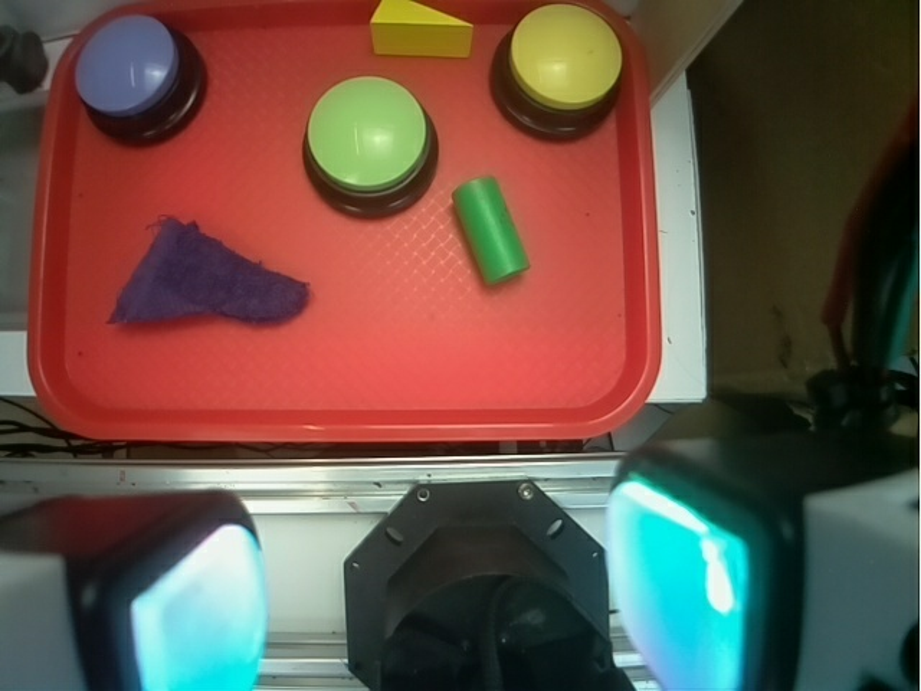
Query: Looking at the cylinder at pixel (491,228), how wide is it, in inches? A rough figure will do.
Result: 1
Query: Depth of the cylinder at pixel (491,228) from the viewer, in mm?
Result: 281
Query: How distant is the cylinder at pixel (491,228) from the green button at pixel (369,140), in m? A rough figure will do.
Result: 0.09
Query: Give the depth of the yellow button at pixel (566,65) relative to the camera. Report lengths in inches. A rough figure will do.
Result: 11
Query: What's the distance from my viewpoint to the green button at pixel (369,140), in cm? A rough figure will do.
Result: 28
